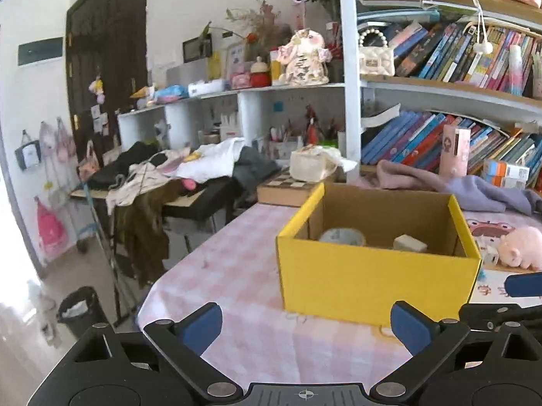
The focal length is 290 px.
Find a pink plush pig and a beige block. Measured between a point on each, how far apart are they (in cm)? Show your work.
Pink plush pig: pixel (525, 248), depth ≈ 40.4 cm
Beige block: pixel (410, 243), depth ≈ 45.3 cm
Gap in the image plane ≈ 21.7 cm
Depth gap = 45.3 - 40.4 = 4.9 cm
Distance = √(gap in the image plane² + depth gap²) = √(21.7² + 4.9²) = 22.2 cm
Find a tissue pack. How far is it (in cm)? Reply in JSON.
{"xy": [308, 165], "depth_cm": 69.7}
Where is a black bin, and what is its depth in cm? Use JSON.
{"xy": [77, 311], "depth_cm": 95.5}
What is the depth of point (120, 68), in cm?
128.6
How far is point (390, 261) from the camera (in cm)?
30.0
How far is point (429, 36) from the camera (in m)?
0.628
